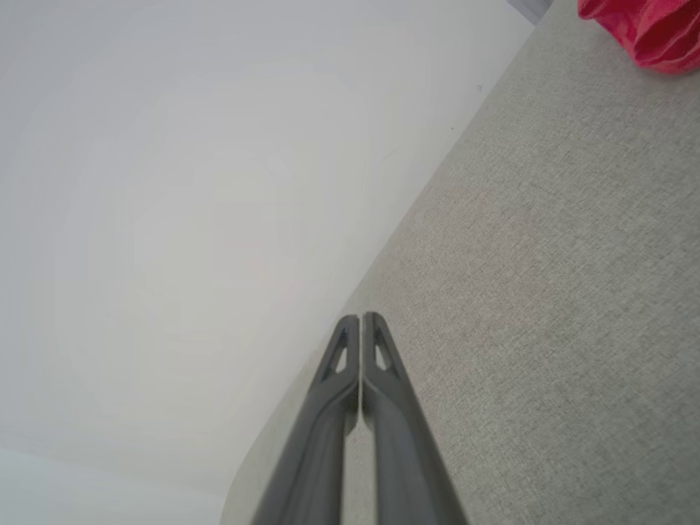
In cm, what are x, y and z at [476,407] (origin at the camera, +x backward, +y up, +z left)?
(-20.2, -8.1, -7.1)

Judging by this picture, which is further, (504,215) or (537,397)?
(504,215)

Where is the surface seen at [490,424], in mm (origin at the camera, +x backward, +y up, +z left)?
(-190, -86, -75)

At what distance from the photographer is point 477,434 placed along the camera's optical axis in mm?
195

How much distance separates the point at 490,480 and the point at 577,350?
0.078 m

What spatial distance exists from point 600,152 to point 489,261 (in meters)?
0.088

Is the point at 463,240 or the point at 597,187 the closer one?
the point at 597,187

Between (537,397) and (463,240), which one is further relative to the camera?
(463,240)

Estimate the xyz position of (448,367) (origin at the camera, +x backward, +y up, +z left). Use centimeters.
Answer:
(-23.3, -6.8, -6.4)

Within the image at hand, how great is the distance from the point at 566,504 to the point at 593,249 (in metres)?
0.117

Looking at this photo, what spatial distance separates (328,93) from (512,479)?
0.468 meters

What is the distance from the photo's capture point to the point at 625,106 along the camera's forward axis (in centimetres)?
19.9

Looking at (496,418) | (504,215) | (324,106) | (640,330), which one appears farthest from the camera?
(324,106)

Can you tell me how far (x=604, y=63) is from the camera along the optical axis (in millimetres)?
228

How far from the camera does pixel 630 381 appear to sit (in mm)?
143

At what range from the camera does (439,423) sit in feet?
0.725

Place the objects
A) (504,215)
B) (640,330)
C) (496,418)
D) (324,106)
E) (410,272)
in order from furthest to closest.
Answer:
(324,106) > (410,272) > (504,215) > (496,418) > (640,330)

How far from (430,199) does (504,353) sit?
0.667 ft

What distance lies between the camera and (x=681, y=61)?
0.162m

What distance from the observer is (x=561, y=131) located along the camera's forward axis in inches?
9.30

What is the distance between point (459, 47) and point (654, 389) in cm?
52.7

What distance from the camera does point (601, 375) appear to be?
0.153 metres

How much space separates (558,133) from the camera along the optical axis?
23.8cm
